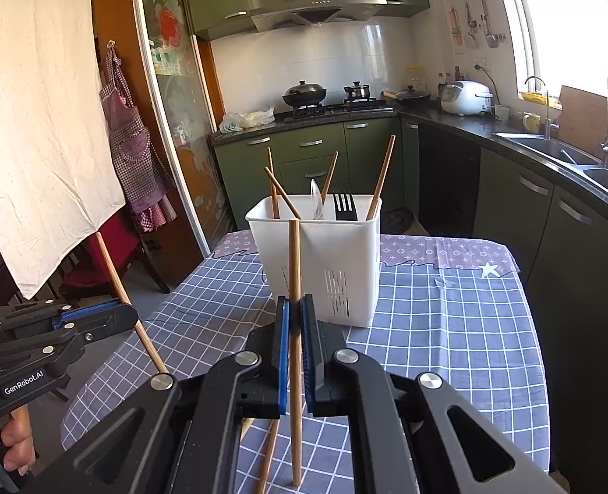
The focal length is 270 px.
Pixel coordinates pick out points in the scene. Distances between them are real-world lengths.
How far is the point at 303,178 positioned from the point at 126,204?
1.142 metres

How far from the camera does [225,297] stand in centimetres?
42.9

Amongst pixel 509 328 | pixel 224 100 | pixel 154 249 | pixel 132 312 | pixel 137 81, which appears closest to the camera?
pixel 132 312

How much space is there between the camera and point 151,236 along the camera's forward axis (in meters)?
1.426

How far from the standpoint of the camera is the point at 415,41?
1645 mm

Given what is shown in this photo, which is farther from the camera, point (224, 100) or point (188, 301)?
point (224, 100)

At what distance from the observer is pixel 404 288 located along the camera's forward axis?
1.242ft

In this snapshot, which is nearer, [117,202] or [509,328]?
[509,328]

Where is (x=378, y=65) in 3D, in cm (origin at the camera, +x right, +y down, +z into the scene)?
(64.0, -149.4, 180.6)

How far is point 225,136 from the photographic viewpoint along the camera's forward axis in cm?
160.8

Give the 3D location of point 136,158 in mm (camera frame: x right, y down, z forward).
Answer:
(-791, -422, 1055)

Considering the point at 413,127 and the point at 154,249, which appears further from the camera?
the point at 154,249

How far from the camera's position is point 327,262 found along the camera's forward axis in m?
0.284

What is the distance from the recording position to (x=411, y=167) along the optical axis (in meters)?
1.645

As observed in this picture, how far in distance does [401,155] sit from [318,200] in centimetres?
167.1

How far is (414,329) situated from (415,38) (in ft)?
7.922

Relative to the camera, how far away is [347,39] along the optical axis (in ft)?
5.560

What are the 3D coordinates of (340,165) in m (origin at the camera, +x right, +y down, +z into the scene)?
(0.251, -0.550, 1.764)

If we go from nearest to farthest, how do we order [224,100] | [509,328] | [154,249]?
[509,328] → [154,249] → [224,100]

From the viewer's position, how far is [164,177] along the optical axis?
3.888 feet

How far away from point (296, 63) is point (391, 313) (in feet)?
6.990

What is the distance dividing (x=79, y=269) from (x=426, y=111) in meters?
2.277

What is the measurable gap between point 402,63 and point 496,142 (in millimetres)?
1604
